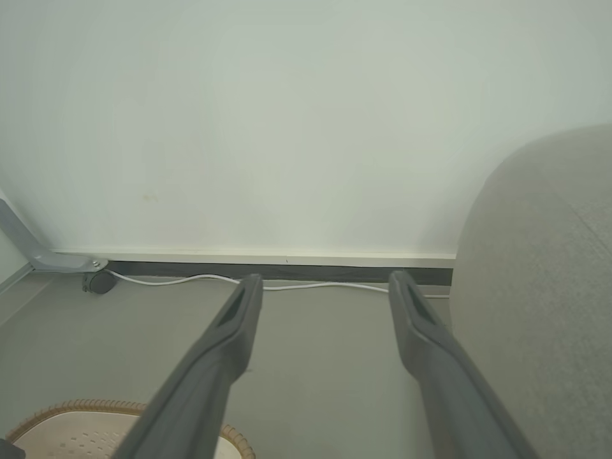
Input: Which of the two, the surface at (280, 47) or the surface at (287, 309), is further from the camera?
Output: surface at (287, 309)
Input: What's the camera's distance to the pale wall at pixel (296, 127)? (Unit: centimetres) Round it. Digits only.
Output: 51
Input: How far does the camera sit from the surface at (324, 188)? (Unit: centimetres) Round it. Digits only.
Output: 56
